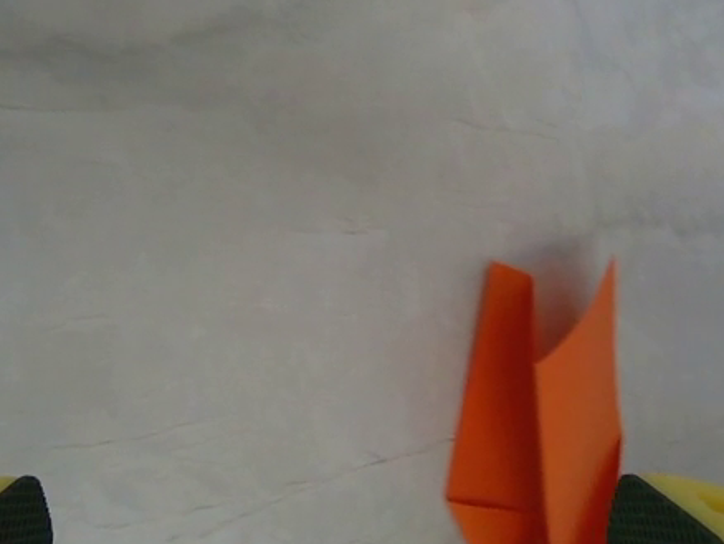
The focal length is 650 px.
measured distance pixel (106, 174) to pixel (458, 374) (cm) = 14.7
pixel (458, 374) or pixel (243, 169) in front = pixel (243, 169)
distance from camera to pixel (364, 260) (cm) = 22.4
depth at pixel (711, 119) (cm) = 35.9
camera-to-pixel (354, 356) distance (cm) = 22.2
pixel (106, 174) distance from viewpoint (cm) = 17.3
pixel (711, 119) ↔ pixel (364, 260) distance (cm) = 24.4
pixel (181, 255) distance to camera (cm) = 18.5
